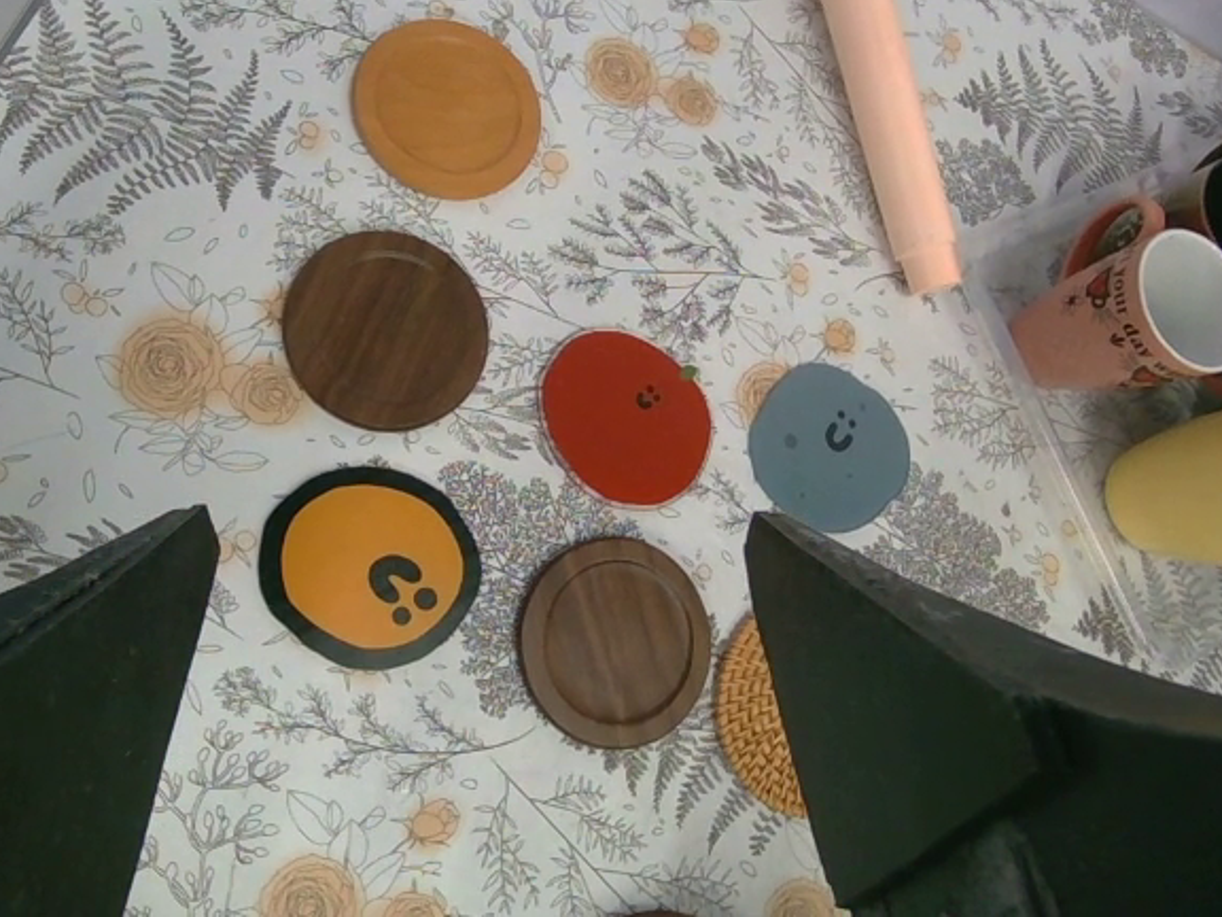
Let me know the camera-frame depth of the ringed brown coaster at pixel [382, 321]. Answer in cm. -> The camera is 39.6 centimetres from the ringed brown coaster at pixel [382, 321].
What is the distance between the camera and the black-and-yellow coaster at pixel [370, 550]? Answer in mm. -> About 378 millimetres.
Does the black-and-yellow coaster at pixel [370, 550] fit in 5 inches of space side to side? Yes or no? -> yes
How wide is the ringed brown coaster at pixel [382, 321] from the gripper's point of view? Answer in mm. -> 89 millimetres wide.
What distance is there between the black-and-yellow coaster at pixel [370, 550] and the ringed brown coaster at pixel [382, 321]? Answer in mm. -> That's roughly 98 millimetres.
